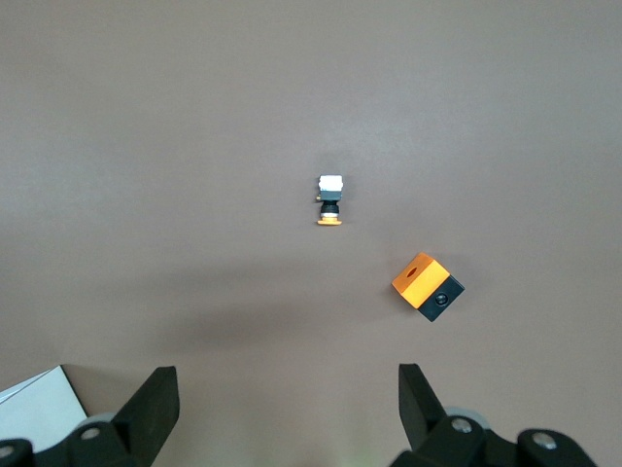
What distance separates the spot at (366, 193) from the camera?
Looking through the camera, the spot at (366, 193) is about 23.9 inches away.

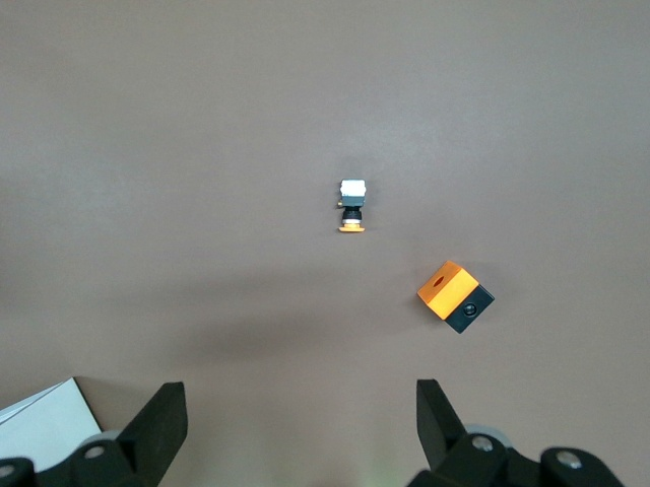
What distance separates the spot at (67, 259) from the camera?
Looking through the camera, the spot at (67, 259) is about 24.9 inches away.

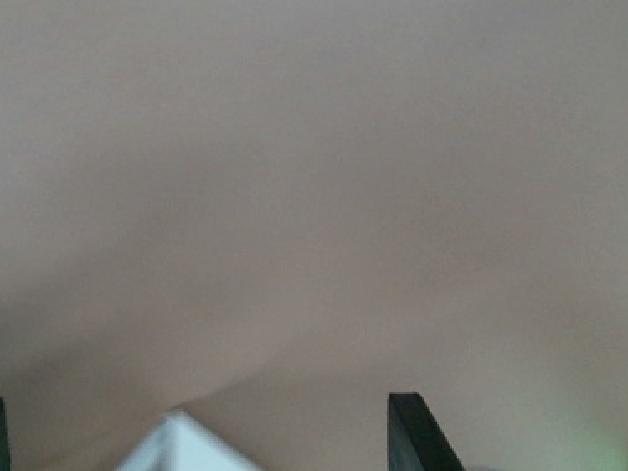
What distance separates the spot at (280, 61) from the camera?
Looking through the camera, the spot at (280, 61) is about 19.3 inches away.

